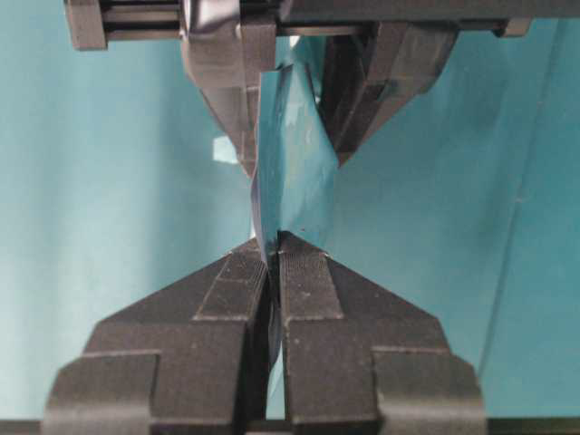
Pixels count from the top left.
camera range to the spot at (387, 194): 29.9 centimetres
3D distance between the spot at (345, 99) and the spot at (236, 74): 5.1 centimetres
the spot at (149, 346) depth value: 8.3 centimetres
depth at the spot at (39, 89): 26.8 centimetres
